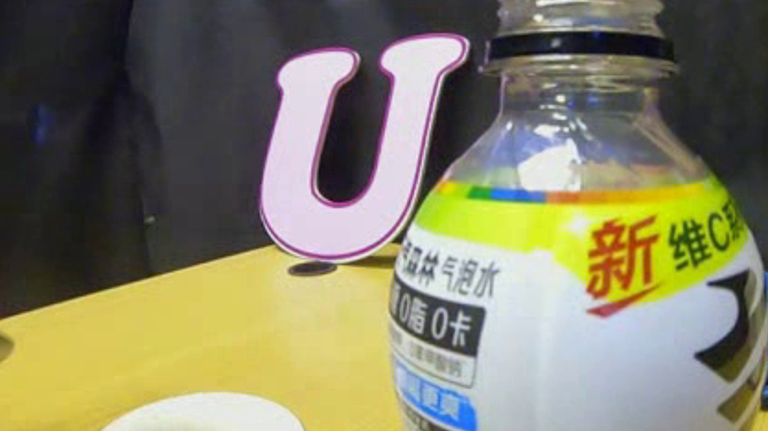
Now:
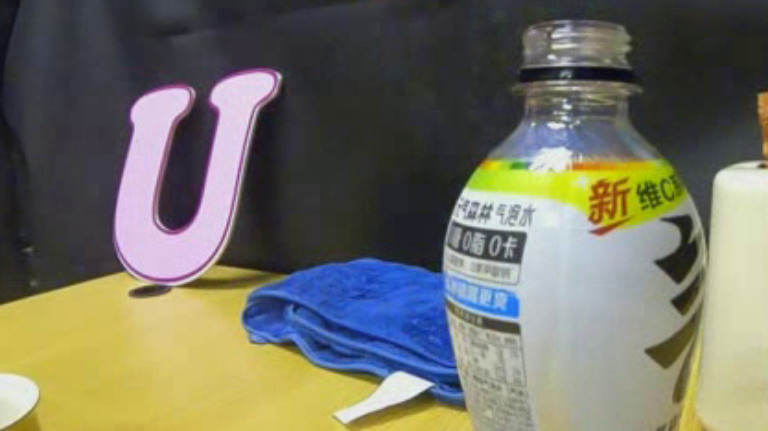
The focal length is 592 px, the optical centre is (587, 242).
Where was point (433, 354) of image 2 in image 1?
hidden
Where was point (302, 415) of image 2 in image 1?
hidden
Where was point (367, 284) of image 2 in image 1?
hidden
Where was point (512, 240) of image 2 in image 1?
moved
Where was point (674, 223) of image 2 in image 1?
moved
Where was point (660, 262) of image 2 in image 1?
moved
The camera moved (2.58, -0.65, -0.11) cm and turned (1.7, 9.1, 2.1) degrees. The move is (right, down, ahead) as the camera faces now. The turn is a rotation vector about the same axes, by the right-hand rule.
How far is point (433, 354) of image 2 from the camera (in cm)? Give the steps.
In image 1: hidden, so can't triangulate
Estimated depth ≈ 34.8 cm
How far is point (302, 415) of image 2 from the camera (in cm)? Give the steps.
In image 1: hidden, so can't triangulate
Estimated depth ≈ 30.2 cm
